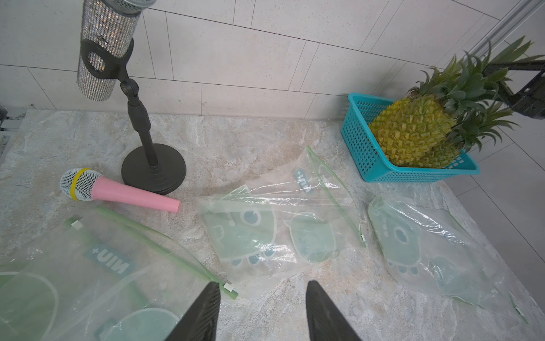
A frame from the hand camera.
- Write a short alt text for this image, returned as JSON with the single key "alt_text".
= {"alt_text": "Plastic zip bags, a pink-handled microphone, a black stand and a basket of pineapples on a marbled surface, with black gripper fingers at the bottom edge"}
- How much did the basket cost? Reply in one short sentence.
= The photo doesn't show what the basket cost.
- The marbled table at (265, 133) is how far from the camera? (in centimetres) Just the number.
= 51.2
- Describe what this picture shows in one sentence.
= A gripper reaches over a marbled surface holding clear plastic zip bags, a pink-handled microphone, a black stand with a silver mesh cylinder, and a teal basket of pineapples.
